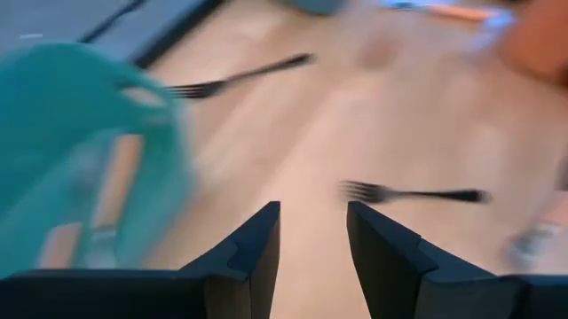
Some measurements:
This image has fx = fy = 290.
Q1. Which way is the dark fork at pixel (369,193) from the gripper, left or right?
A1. Right, that's it.

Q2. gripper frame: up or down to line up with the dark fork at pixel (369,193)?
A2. It's down in the gripper's frame.

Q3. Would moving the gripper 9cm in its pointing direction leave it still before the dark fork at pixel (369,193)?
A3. yes

